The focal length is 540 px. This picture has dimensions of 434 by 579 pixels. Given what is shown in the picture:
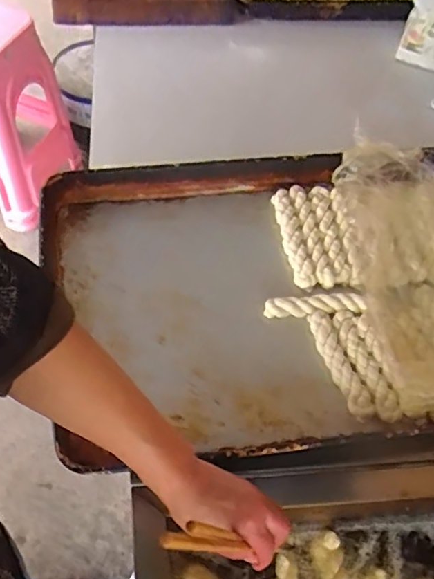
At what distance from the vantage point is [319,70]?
1.286 m

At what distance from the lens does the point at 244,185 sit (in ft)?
2.611

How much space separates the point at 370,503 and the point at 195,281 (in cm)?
35.0

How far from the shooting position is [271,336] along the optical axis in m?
0.683

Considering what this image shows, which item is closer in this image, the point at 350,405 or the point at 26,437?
the point at 350,405

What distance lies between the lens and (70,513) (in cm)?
127.2

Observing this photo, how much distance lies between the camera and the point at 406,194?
785 mm

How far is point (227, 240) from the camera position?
0.770 metres

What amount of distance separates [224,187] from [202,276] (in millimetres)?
140

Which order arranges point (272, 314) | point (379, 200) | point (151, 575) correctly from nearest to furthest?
point (151, 575) → point (272, 314) → point (379, 200)

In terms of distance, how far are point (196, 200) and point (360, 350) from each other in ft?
1.030

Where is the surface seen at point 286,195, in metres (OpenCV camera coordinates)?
(0.091, -0.117, 0.790)

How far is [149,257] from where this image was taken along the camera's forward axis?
29.06 inches

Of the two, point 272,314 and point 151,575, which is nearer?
point 151,575

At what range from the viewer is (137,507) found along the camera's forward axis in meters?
0.529

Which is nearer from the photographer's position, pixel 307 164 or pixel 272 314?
pixel 272 314

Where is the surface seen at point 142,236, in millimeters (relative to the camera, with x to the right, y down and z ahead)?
(-104, -63, 755)

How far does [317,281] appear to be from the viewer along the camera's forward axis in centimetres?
71.5

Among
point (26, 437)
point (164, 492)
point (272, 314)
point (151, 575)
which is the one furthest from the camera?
point (26, 437)

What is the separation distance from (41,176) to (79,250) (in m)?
1.404

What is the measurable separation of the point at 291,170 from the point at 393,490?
1.477 feet

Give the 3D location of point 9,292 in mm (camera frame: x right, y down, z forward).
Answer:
(-132, 5, 337)

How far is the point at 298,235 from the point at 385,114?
0.588 metres
